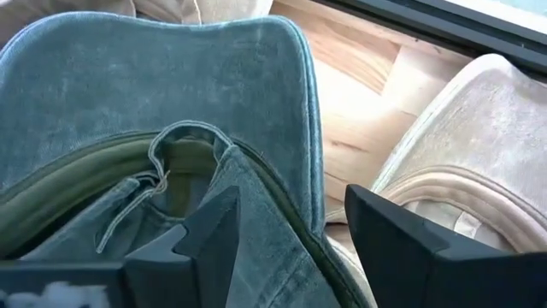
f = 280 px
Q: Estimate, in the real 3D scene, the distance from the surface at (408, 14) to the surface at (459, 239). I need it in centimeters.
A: About 17.6 cm.
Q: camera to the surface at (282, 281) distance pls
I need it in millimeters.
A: About 108 mm.
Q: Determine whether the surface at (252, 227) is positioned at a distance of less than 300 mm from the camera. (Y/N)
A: Y.
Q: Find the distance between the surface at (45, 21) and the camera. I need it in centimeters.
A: About 14.9 cm.
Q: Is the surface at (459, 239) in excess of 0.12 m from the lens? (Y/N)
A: N.
